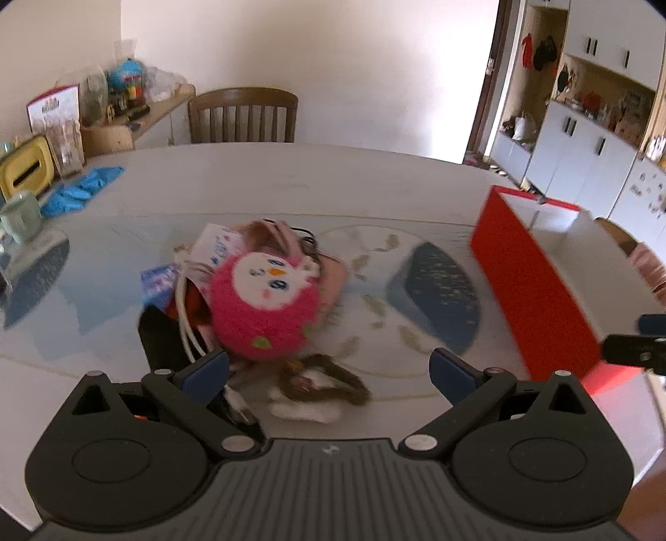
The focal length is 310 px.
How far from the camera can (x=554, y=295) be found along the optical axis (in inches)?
10.03

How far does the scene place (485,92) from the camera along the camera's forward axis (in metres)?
2.480

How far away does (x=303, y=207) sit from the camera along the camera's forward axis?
0.481 metres

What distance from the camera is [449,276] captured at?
1.306ft

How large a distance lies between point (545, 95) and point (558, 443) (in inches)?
127.09

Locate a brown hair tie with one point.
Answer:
(329, 374)

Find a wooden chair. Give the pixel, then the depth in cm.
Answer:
[244, 115], 113.4 cm

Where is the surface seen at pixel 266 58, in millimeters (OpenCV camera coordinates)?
(-251, -879, 1012)

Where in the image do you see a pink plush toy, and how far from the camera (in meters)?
(267, 303), 0.232 meters

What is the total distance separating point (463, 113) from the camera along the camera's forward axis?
1243 mm

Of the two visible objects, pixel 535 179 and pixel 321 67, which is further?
pixel 535 179

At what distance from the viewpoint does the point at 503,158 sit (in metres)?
2.591

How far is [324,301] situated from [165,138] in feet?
2.990

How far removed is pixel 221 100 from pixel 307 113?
36.9 centimetres

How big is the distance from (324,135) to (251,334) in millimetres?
1253

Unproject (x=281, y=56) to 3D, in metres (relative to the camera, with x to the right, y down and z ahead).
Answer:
(-0.191, -0.886, 1.016)

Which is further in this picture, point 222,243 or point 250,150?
point 250,150

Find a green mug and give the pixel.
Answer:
(18,214)

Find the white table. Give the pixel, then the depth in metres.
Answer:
(291, 179), 0.545 metres

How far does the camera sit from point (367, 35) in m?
0.978

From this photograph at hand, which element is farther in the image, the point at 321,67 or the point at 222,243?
the point at 321,67

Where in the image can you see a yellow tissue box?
(25,175)

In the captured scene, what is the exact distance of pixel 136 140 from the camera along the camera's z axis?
0.666 m
